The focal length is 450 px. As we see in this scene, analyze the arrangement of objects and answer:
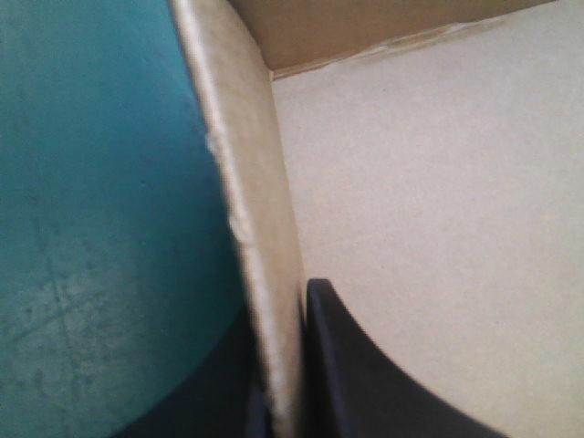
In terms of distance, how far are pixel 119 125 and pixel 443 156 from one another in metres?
0.114

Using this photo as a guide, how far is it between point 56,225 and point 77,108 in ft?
0.137

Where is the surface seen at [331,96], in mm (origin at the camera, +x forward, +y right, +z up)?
(161, 15, 36)

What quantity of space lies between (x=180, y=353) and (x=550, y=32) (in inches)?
6.87

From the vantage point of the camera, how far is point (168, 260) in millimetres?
161

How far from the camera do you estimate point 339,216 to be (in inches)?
6.47

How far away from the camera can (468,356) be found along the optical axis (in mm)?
167

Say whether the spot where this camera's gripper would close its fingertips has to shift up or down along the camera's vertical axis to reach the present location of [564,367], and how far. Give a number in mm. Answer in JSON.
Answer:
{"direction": "down", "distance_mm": 31}

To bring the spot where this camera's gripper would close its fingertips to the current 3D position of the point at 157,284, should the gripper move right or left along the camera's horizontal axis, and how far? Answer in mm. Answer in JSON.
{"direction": "left", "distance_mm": 48}

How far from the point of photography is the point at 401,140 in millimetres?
161

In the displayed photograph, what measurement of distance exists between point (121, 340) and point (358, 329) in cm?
10.6

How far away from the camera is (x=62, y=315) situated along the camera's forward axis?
16.1cm

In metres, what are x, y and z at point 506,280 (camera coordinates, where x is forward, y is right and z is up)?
(0.166, 0.080, -0.031)

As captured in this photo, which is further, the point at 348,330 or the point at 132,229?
the point at 132,229

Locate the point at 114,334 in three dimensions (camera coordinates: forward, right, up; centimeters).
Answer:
(16.2, -6.2, -4.9)

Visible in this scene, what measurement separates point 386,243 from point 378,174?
0.083 feet

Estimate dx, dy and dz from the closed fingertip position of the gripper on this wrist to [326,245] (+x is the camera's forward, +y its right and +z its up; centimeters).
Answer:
(4.5, 1.2, 1.4)

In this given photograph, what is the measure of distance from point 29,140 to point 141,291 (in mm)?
65

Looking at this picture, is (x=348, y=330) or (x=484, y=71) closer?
(x=348, y=330)

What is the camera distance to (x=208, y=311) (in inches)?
6.40

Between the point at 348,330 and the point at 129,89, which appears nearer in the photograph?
the point at 348,330

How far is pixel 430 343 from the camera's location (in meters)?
0.167

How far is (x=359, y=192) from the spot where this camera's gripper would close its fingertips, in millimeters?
60

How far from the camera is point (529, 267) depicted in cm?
16.5

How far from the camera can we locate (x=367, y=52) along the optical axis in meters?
0.160
